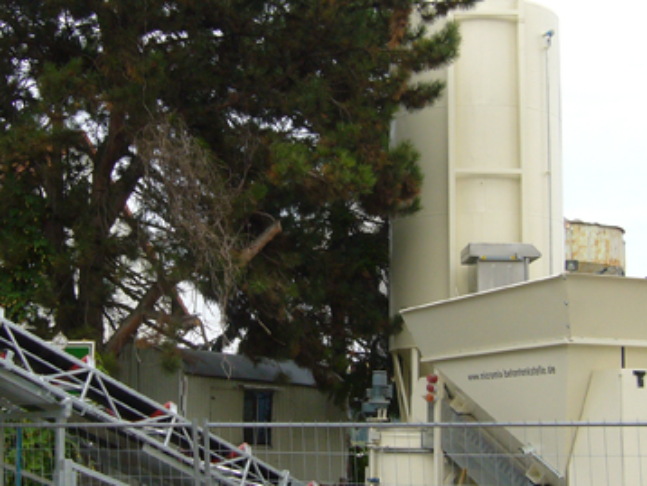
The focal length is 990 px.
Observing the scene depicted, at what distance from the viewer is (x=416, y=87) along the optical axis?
47.0 feet

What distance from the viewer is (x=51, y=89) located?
1203 centimetres

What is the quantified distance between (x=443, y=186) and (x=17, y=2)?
680cm

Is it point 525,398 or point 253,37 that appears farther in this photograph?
point 253,37

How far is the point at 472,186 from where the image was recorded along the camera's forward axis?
15.2 m

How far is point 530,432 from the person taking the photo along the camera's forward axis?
8561 mm

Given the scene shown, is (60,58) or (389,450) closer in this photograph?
(389,450)

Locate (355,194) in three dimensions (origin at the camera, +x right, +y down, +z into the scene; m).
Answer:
(0.43, -0.67, 13.56)

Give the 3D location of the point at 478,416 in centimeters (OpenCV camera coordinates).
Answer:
(149, 167, 955)

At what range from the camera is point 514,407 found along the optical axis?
8.62 metres

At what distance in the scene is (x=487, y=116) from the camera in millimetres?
15296

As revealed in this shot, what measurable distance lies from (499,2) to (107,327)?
7.89 metres

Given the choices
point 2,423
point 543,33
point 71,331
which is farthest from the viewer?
point 543,33

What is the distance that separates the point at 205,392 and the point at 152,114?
22.1 ft

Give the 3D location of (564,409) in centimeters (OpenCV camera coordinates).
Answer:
(192, 133, 795)

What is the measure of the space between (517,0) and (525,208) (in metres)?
3.30

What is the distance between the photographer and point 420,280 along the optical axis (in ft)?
50.7

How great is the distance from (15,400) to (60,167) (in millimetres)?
6005

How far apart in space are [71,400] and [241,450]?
193 cm

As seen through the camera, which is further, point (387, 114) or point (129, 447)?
point (387, 114)

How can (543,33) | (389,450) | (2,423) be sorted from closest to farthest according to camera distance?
(2,423) < (389,450) < (543,33)

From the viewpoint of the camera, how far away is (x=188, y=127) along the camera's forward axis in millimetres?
13546

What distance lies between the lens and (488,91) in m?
15.4
